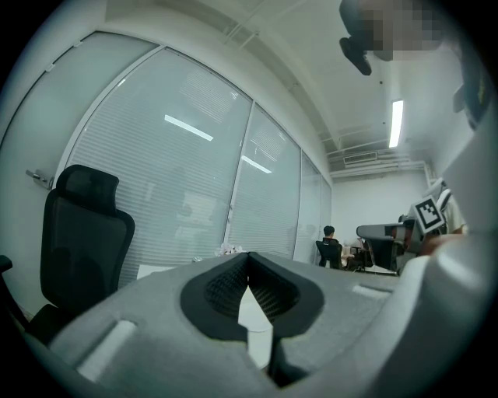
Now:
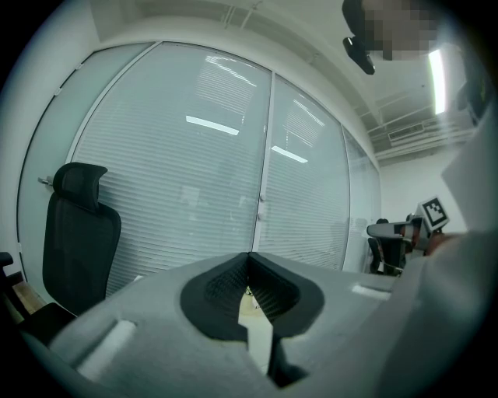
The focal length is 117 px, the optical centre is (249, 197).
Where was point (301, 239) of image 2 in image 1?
[258, 237]
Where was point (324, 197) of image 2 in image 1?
[277, 207]
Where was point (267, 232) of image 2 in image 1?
[233, 231]
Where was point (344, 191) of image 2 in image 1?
[294, 203]
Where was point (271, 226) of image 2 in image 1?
[236, 227]
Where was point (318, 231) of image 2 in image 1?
[271, 232]
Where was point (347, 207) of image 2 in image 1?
[296, 215]
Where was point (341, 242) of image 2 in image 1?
[291, 242]
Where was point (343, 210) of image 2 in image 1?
[292, 218]
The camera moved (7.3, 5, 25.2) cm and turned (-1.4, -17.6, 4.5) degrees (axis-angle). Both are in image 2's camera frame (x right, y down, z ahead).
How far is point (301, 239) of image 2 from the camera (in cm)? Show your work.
In image 1: (258, 237)
Lens distortion: small
Corrected for the turn = (258, 237) rotated by (1.4, 17.6, -4.5) degrees = (299, 234)
Disparity in y = 234 - 239 = -5 px, too small to triangulate
Depth ≈ 70.4 cm
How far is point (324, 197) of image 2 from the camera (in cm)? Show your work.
In image 1: (277, 207)
Lens distortion: too large to triangulate
Depth ≈ 83.3 cm
